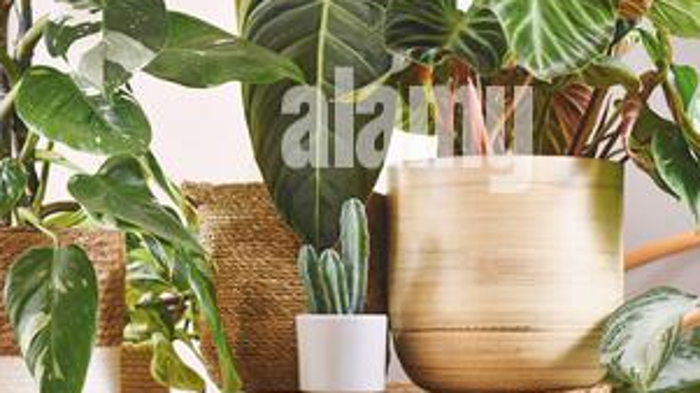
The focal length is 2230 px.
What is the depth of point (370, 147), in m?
1.704
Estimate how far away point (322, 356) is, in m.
1.686
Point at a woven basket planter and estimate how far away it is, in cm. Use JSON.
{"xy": [266, 280], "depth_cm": 174.1}
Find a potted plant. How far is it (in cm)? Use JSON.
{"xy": [533, 136], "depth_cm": 179.4}
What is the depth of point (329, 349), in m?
1.685
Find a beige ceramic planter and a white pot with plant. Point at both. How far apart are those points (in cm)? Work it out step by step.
Beige ceramic planter: at (505, 270), depth ≈ 168.6 cm
White pot with plant: at (340, 317), depth ≈ 168.5 cm
Offset across the image ≈ 12.9 cm
Depth offset = 168.6 − 168.5 = 0.1 cm
Total distance = √(offset across the image² + depth offset²) = √(12.9² + 0.1²) = 12.9 cm
